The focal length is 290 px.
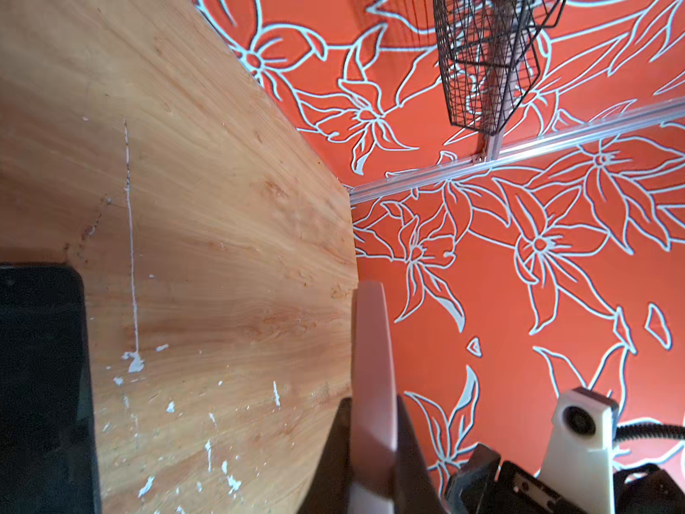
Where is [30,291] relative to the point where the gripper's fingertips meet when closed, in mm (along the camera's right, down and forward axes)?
(-171, -31, 69)

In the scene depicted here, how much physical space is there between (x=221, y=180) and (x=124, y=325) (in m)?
0.17

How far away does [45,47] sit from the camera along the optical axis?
0.20 metres

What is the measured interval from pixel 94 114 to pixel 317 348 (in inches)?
14.54

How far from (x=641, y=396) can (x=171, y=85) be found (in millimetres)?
916

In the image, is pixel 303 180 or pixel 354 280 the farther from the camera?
pixel 354 280

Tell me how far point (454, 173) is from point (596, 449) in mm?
676

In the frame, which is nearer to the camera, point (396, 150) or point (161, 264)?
point (161, 264)

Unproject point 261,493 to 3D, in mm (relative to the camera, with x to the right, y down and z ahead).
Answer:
(-80, 221, 302)

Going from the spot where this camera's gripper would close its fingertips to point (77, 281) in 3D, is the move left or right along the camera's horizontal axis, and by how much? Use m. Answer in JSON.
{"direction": "left", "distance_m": 0.163}

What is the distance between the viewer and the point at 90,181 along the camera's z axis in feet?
0.69

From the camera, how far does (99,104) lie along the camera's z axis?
0.22m

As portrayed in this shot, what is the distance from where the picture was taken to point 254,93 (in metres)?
0.43

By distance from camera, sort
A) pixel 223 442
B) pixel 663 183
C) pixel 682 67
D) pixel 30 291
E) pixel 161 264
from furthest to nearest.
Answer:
pixel 663 183
pixel 682 67
pixel 223 442
pixel 161 264
pixel 30 291

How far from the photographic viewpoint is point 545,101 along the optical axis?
0.57 meters

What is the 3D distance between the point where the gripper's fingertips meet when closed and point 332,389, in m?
0.43

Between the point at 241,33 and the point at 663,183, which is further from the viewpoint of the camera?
the point at 663,183

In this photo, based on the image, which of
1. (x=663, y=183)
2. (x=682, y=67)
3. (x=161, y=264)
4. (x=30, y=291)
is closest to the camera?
(x=30, y=291)

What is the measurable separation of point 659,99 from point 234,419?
99.5cm

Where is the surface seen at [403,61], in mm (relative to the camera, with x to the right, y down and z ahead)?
(103, -307, 468)

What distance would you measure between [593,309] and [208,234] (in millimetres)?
765

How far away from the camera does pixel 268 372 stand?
34.7 cm

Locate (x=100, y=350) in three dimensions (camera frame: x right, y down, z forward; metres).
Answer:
(-0.154, 0.056, 0.199)

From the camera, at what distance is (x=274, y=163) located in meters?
0.45

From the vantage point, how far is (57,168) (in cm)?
19.3

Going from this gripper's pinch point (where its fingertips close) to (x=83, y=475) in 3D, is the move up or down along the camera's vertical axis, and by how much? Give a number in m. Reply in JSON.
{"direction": "down", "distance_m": 0.066}

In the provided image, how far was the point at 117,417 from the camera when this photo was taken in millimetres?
200
